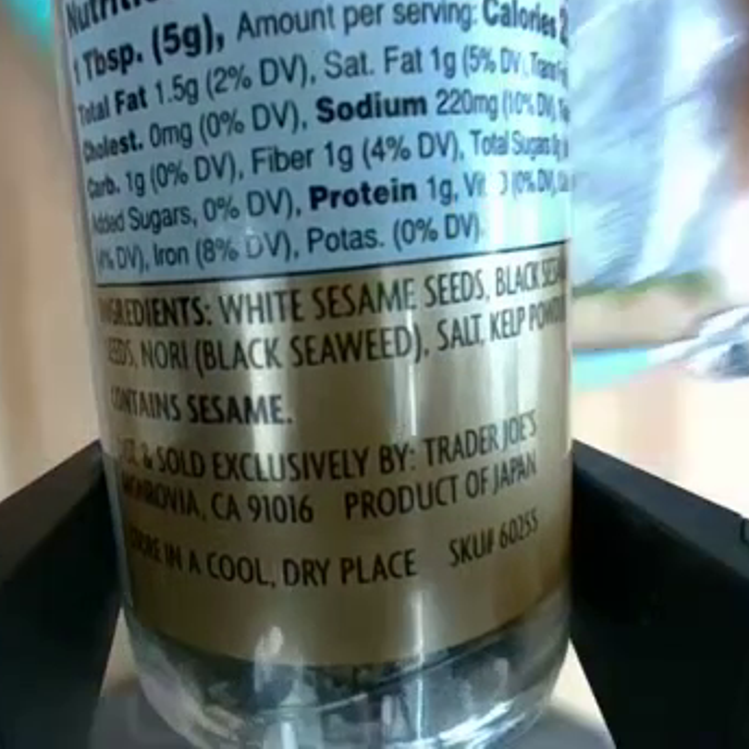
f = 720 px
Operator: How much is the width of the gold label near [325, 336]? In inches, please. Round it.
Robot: approx. 2 inches
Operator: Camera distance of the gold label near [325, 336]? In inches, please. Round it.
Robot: approx. 3 inches
